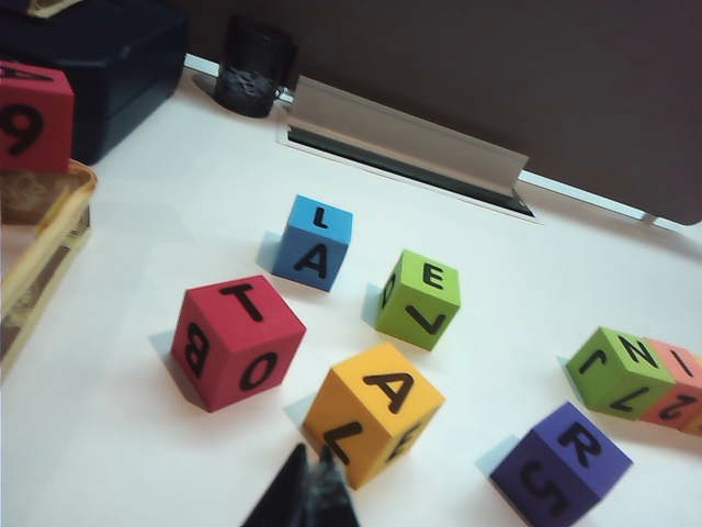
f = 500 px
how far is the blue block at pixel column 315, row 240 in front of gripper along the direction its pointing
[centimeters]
27.9 centimeters.
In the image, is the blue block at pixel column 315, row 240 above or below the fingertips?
In the image, the blue block at pixel column 315, row 240 is above the fingertips.
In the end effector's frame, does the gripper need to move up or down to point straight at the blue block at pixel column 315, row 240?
In the gripper's own frame, the vertical direction toward the blue block at pixel column 315, row 240 is down.
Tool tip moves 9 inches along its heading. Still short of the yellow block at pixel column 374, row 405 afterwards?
No
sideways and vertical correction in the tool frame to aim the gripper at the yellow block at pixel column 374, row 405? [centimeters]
It's 1.6 centimeters right and 11.4 centimeters down in the gripper's frame.
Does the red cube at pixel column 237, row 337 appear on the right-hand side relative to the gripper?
No
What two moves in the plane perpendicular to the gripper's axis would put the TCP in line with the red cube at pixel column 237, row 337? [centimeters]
The alignment correction needed for the red cube at pixel column 237, row 337 in the tool frame is 5.7 centimeters left and 8.3 centimeters down.
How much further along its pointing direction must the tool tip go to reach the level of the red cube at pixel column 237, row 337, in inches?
5.8 inches ahead.
